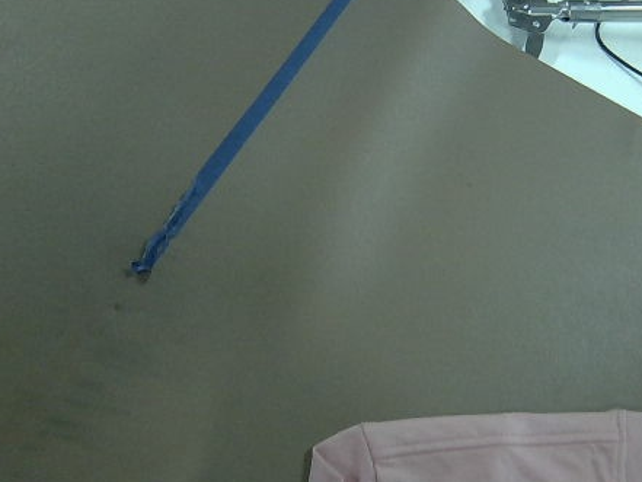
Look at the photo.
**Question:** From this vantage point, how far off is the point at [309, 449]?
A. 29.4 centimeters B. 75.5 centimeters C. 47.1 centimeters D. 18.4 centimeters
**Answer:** A

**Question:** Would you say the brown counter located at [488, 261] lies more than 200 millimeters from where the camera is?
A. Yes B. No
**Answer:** A

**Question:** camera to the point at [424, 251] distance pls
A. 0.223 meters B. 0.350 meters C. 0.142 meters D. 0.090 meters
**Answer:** B

